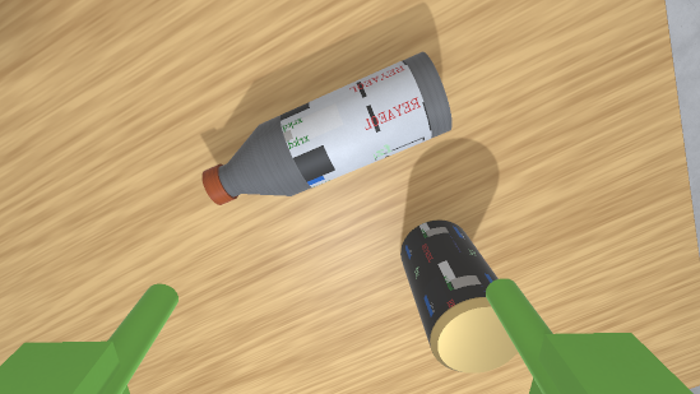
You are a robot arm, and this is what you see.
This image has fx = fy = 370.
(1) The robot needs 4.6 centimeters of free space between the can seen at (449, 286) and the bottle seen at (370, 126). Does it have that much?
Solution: Yes.
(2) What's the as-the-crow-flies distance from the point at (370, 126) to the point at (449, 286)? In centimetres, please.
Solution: 12.2
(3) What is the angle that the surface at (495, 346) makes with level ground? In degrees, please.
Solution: 0
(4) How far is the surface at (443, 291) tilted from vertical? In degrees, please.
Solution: 0
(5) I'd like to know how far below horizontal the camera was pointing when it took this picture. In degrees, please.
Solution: 67
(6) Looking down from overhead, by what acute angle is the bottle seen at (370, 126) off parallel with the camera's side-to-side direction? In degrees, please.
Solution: 23
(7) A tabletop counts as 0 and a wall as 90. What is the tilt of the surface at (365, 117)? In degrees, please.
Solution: 18
